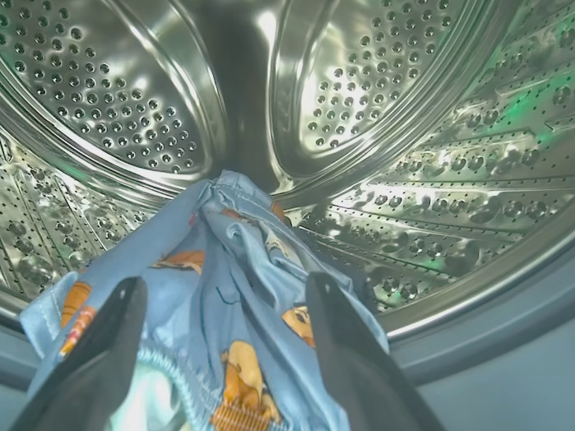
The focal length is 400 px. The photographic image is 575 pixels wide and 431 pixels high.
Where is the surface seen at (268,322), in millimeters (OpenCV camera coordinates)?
(-8, 43, 164)

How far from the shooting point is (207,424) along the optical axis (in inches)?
4.90

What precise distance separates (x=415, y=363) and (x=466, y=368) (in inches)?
0.87

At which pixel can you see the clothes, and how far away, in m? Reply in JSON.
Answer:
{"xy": [237, 316], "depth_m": 0.162}

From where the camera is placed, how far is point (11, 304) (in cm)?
16.4

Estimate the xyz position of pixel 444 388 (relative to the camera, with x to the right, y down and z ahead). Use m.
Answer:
(0.066, 0.073, 0.179)

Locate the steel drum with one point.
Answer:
(81, 76)

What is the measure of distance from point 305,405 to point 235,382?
0.025 meters

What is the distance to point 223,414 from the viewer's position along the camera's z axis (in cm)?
12.9

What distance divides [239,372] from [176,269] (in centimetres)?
4.7

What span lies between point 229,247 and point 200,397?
79 millimetres

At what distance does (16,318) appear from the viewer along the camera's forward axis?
161mm

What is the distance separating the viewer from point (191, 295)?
153 millimetres

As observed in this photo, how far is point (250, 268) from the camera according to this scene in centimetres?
18.9

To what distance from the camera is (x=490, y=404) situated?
16.4 cm

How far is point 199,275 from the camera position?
0.166 m
